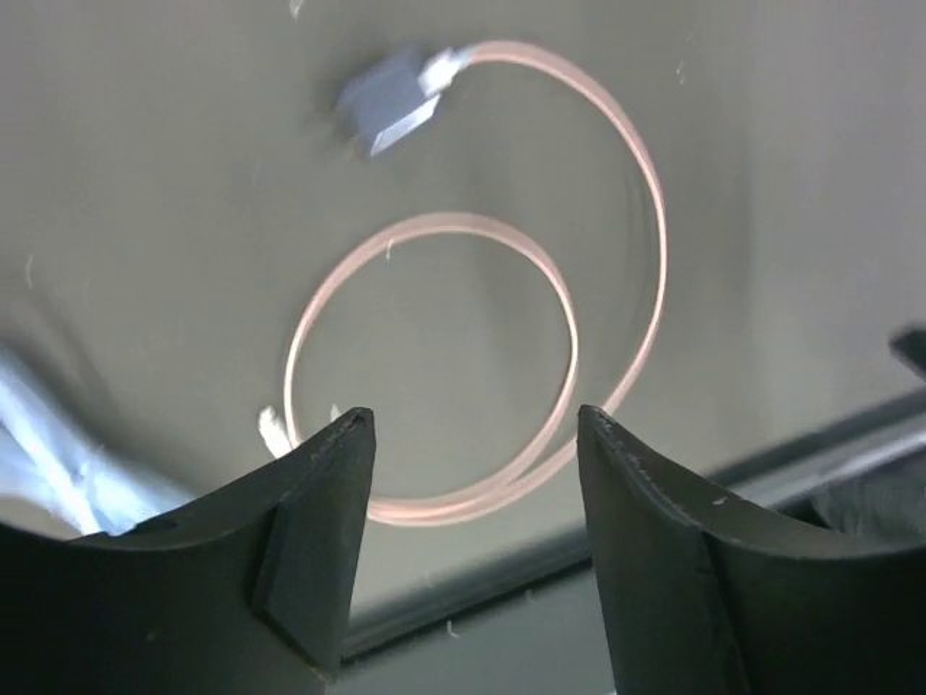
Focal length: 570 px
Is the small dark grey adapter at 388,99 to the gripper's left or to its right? left
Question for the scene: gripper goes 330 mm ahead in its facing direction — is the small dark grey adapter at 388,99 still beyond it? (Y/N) N
